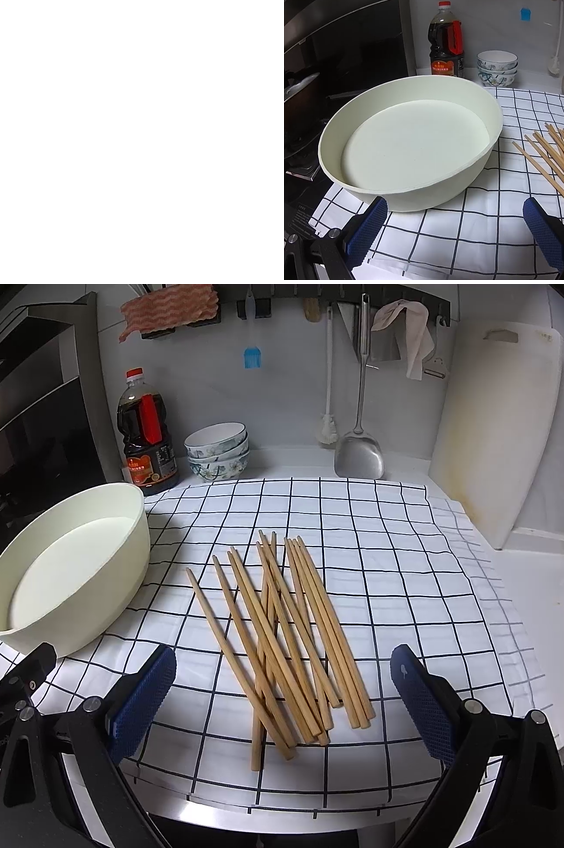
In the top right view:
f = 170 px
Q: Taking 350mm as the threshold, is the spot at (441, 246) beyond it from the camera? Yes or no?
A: No
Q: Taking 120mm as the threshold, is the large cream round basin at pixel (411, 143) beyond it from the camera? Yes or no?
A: Yes
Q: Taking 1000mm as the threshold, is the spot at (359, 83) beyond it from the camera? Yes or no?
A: No
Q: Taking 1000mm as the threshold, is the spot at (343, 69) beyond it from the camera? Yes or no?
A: No
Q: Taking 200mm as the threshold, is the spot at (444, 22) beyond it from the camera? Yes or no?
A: Yes
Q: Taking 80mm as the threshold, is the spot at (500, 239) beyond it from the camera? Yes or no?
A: Yes
